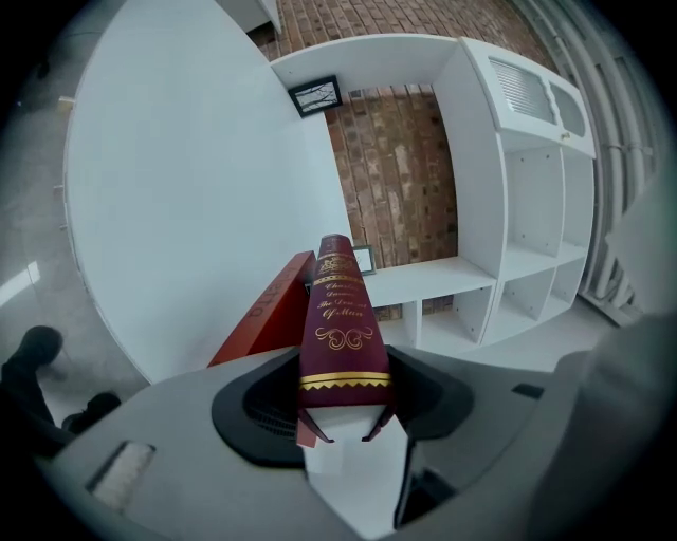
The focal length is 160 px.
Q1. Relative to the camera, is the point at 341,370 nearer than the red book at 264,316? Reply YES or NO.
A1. YES

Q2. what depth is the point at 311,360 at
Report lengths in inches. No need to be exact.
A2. Roughly 3 inches from the viewpoint.

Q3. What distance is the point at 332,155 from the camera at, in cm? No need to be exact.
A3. Maybe 49 centimetres.

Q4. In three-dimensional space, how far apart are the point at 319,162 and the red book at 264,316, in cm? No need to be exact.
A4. ~55 centimetres

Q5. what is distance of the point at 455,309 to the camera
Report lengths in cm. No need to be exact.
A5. That's 63 centimetres.

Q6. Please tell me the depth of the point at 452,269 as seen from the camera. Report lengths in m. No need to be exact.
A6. I'd say 0.49 metres.

